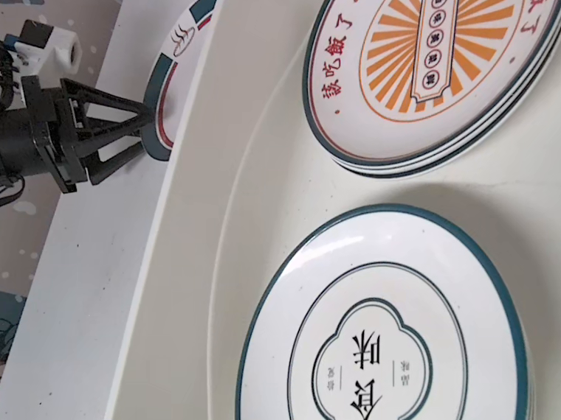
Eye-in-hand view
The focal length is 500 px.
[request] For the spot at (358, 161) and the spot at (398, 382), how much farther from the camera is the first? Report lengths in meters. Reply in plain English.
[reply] The spot at (358, 161) is 0.052 m farther back.
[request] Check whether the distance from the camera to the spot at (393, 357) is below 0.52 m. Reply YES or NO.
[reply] YES
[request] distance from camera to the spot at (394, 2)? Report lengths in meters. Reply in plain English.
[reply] Depth: 0.336 m.
